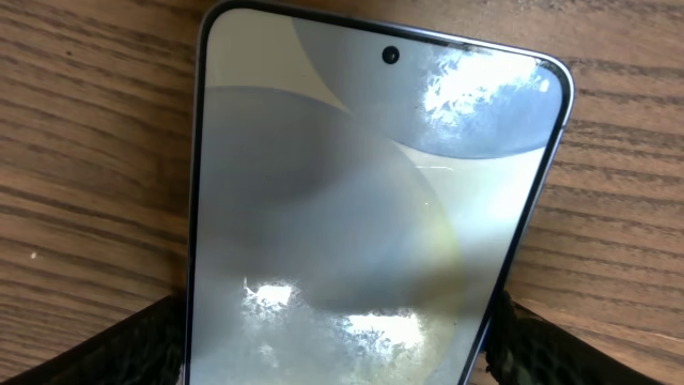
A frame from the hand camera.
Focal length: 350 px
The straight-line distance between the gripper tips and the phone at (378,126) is 5.3 centimetres.
